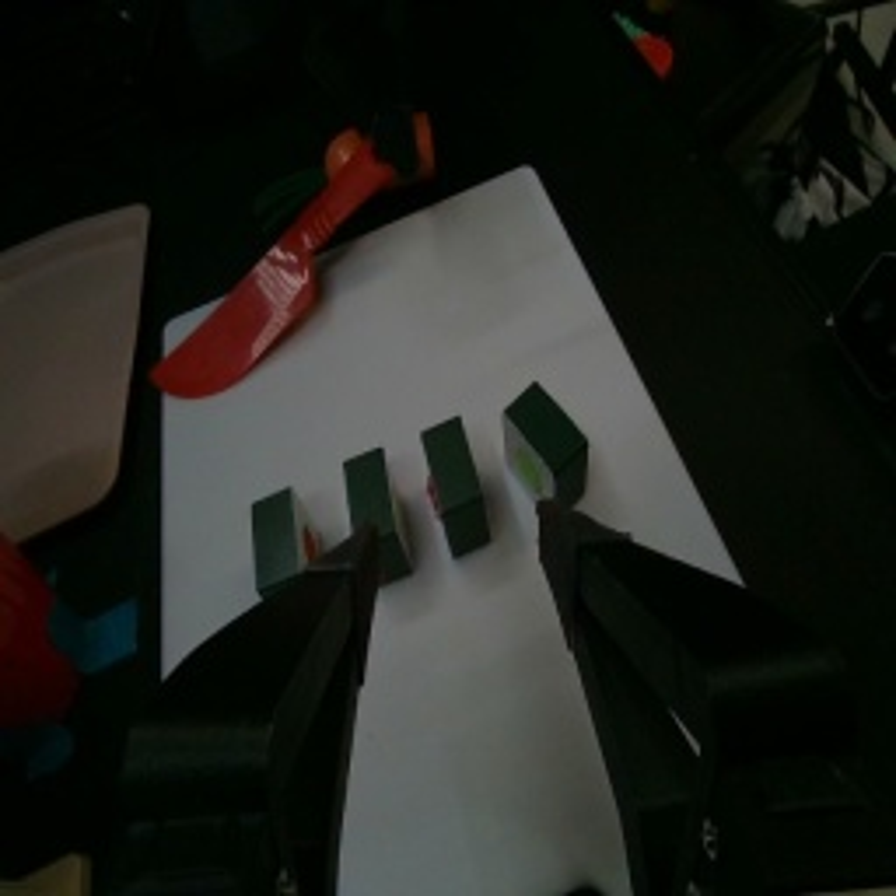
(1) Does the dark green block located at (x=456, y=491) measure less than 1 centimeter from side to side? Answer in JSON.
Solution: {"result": false}
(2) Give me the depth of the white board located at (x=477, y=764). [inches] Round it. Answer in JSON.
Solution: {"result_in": 9}
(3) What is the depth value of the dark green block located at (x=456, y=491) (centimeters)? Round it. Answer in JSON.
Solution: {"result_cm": 25}
